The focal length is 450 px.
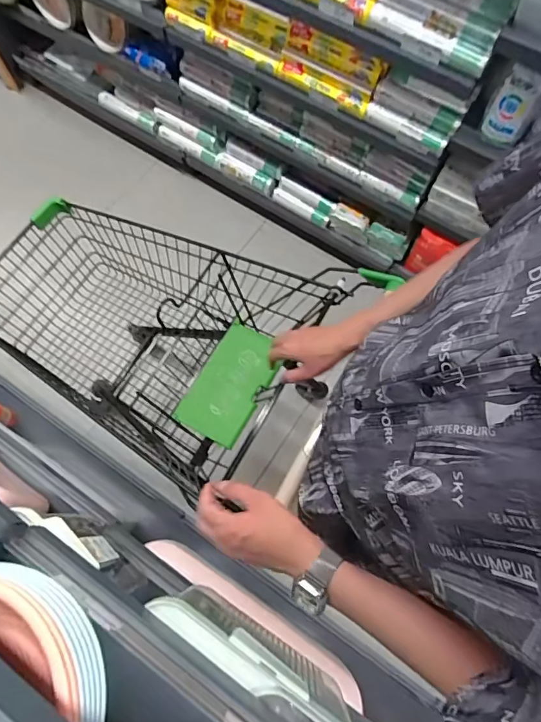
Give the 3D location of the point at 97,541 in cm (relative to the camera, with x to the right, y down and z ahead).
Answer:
(-27.9, 29.0, 73.6)

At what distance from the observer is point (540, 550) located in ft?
0.797

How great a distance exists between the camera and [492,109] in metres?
1.025

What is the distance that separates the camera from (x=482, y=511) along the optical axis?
0.271 m

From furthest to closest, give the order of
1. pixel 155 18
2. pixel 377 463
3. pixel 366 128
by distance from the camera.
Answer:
pixel 155 18 > pixel 366 128 > pixel 377 463

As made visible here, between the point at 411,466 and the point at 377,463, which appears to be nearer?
the point at 411,466

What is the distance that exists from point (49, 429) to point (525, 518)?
1.478 m

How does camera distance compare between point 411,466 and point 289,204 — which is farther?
point 289,204

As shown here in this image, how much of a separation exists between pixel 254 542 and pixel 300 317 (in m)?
0.642

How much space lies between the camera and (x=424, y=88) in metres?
1.118

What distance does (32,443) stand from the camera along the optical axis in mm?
1386

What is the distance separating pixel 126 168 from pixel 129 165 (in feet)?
0.125

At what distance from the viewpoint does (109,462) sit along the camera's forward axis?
1.465 m

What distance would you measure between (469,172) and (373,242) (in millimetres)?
412

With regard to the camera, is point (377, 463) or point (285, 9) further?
point (285, 9)

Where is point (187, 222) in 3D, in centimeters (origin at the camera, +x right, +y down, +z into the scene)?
(-33.3, -55.8, 180.2)

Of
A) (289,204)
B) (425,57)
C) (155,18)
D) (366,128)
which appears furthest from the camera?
(289,204)

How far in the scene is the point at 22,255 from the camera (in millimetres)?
1039

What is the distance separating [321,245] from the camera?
1.759 meters

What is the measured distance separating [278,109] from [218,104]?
215 mm

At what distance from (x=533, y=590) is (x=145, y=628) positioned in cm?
46.5

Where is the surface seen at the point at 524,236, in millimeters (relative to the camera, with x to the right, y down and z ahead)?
(180, -88, 310)

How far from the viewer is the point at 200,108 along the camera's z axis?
158.7cm
